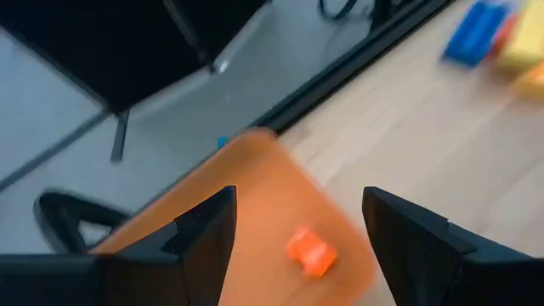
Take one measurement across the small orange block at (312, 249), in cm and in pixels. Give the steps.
Physical size ≈ 2.3 cm
Edge pixels: (300, 264), (321, 240)
Apparent size = √((321 - 300)² + (264 - 240)²) = 32 px
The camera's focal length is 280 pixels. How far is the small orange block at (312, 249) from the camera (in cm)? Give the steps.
Depth = focal length · physical size / apparent size = 280 · 2.3 / 32 = 20.1 cm
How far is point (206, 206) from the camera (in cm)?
8.6
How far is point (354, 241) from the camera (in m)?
0.20
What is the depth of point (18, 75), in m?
1.73
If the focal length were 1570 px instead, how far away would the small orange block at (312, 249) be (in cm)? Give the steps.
Depth = focal length · physical size / apparent size = 1570 · 2.3 / 32 = 112.8 cm
